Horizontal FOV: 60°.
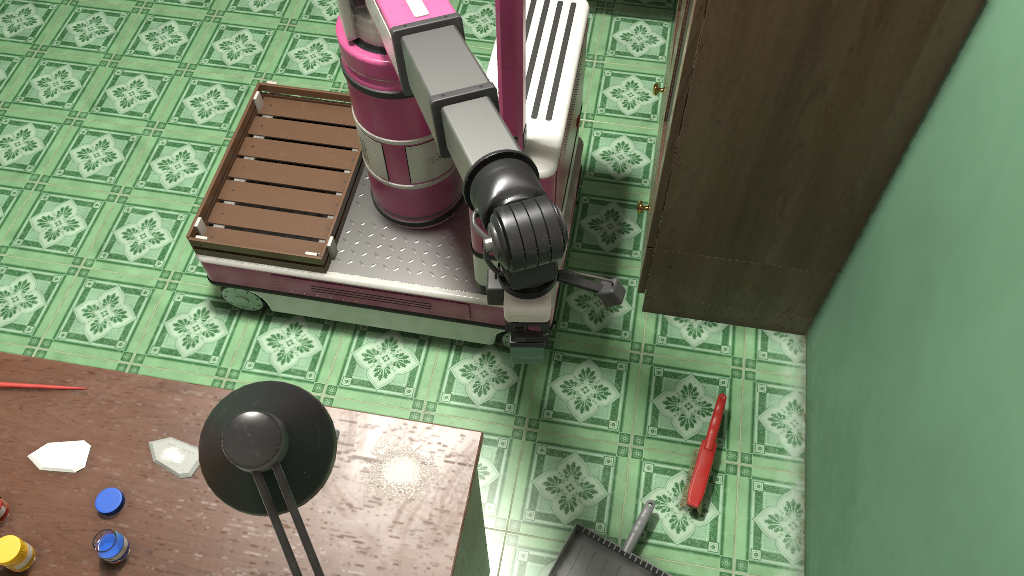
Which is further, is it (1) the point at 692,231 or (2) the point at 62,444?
(1) the point at 692,231

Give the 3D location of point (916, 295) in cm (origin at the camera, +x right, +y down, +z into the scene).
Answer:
(67.2, 1.2, 147.4)

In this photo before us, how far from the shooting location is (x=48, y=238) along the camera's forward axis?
2422 mm

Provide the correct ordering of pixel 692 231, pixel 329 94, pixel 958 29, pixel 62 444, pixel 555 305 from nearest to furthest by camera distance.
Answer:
pixel 62 444 → pixel 958 29 → pixel 692 231 → pixel 555 305 → pixel 329 94

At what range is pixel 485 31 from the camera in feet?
9.32

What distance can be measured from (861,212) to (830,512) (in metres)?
0.61

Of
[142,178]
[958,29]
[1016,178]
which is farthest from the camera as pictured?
[142,178]

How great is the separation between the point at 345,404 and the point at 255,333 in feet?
1.04

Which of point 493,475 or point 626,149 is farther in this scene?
point 626,149

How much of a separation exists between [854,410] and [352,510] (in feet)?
3.37

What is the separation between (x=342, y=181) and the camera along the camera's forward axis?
2.17m

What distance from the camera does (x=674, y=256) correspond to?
2.05 m

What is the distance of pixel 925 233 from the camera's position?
147.5 cm

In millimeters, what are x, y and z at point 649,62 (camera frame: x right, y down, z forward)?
(427, -700, 2755)

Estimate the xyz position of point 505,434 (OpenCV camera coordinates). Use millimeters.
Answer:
(-15, 346, 2096)

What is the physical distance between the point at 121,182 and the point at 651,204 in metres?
1.50

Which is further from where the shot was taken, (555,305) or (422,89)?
(555,305)

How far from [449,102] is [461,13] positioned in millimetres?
1885

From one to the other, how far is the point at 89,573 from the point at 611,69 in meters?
2.08

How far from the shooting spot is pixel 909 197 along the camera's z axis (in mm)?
1584

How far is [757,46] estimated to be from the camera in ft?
4.93

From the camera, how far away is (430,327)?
2.16m

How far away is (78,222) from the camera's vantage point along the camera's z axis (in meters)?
2.45
